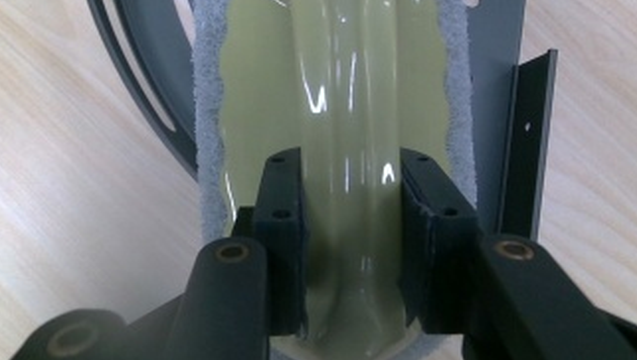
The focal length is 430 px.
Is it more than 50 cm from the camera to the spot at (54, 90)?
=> No
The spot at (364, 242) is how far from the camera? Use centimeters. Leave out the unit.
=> 8.6
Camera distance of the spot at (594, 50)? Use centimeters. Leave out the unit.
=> 21.3
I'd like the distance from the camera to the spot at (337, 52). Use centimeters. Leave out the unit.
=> 8.3
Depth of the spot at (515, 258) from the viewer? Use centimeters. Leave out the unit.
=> 7.0
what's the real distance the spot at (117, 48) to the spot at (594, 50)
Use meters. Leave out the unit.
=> 0.229
